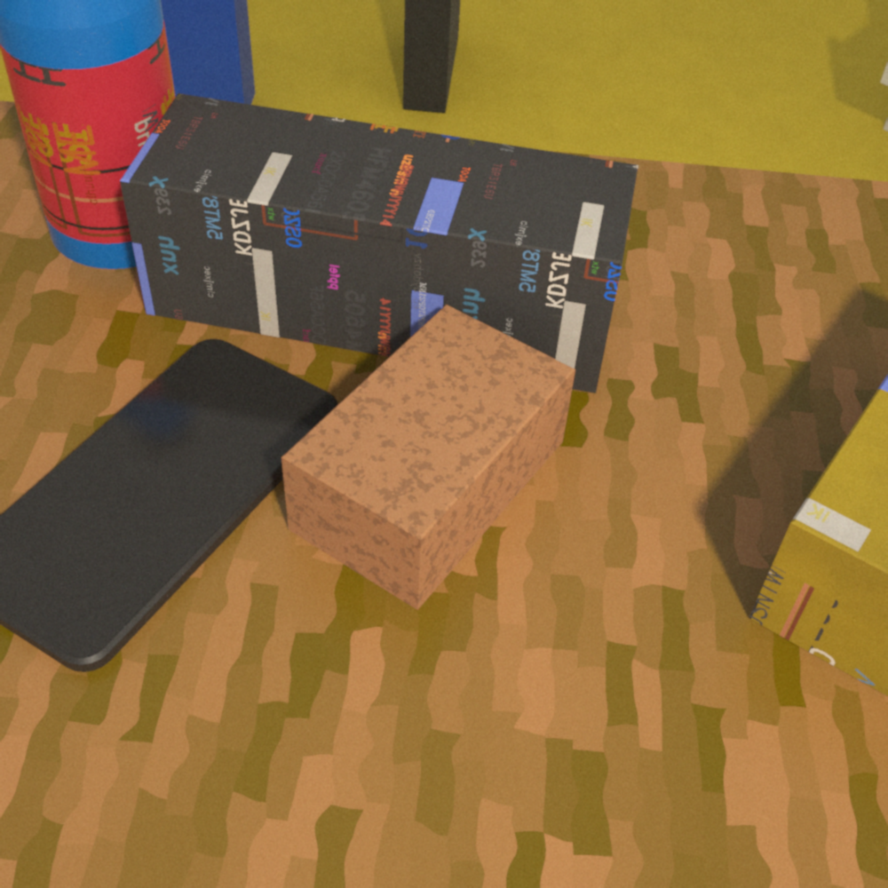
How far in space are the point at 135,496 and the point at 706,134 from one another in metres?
1.863

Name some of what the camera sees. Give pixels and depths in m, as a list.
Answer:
- box (374, 231): 0.458 m

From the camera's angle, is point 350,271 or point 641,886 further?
point 350,271

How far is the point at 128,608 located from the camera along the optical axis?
1.342 ft

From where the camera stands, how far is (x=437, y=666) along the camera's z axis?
408mm

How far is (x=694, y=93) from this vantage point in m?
2.198

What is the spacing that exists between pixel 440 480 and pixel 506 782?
0.104 m

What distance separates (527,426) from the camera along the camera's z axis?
0.430 meters

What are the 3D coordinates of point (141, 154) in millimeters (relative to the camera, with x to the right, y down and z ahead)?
(-124, -119, 478)

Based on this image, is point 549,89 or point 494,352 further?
point 549,89

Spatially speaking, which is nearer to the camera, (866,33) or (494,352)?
(494,352)

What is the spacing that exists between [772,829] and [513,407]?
0.169 m

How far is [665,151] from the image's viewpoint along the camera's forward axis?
206.9cm

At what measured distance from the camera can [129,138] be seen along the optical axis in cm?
49.4

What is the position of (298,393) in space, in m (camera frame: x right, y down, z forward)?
(-0.060, -0.021, 0.481)

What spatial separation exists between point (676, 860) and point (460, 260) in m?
0.234

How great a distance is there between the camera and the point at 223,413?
472mm

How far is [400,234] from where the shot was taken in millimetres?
457
